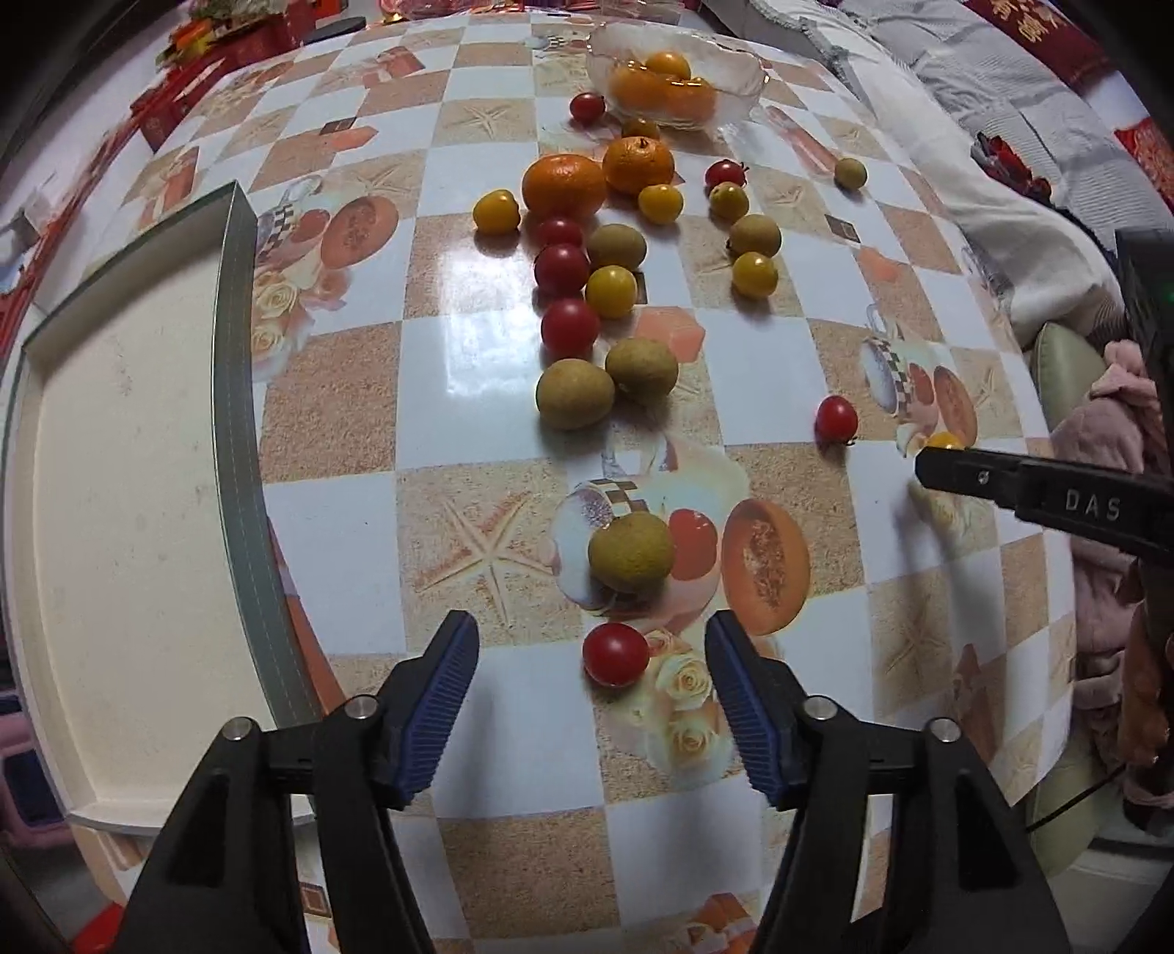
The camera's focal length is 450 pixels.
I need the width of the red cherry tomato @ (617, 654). 0.9in
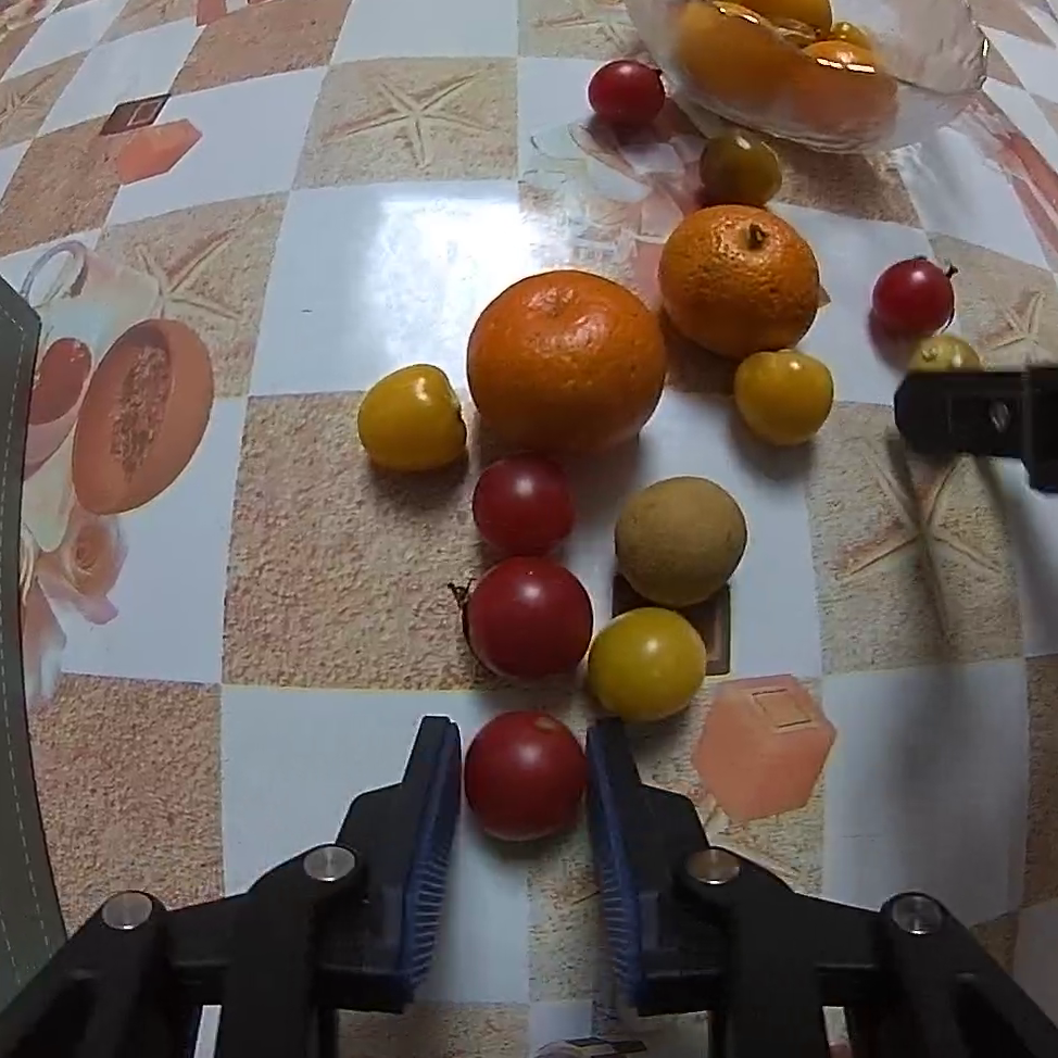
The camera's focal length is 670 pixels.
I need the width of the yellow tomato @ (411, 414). 0.8in
